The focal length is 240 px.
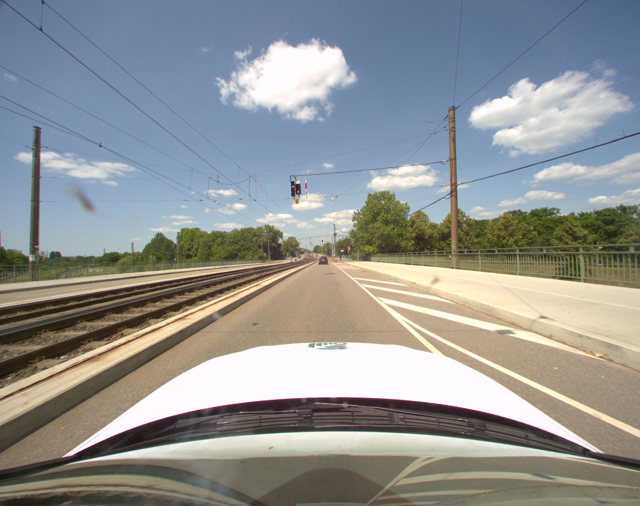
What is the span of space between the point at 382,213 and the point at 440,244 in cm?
1910

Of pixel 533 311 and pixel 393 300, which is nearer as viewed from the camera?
pixel 533 311

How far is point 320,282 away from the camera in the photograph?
1285 centimetres

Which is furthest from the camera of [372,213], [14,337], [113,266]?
[372,213]

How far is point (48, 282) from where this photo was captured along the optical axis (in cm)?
1663

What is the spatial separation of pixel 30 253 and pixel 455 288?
1086 inches

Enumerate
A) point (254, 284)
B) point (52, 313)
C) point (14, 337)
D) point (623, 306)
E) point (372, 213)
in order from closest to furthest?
point (14, 337) → point (623, 306) → point (52, 313) → point (254, 284) → point (372, 213)

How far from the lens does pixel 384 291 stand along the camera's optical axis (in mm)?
9356

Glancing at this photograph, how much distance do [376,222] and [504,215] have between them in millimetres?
25889

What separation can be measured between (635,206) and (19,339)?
95.6 m

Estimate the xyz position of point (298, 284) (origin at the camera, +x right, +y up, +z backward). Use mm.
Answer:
(-1332, -1654, -12071)

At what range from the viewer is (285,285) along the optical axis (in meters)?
11.8

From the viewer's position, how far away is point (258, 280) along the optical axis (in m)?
13.8

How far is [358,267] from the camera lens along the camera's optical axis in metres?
28.1

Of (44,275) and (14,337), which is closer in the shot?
(14,337)

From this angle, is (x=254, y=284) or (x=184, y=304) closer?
(x=184, y=304)

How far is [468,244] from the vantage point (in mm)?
50234

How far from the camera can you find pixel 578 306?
5.07 m

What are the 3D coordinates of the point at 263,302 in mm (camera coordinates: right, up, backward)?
(-1954, -1596, -7668)

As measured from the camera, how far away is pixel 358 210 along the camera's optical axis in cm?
5275

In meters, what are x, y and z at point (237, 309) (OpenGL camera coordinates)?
(-2.48, -1.61, -6.79)

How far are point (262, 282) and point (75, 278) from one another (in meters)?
19.1

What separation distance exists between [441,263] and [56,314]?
19265 millimetres
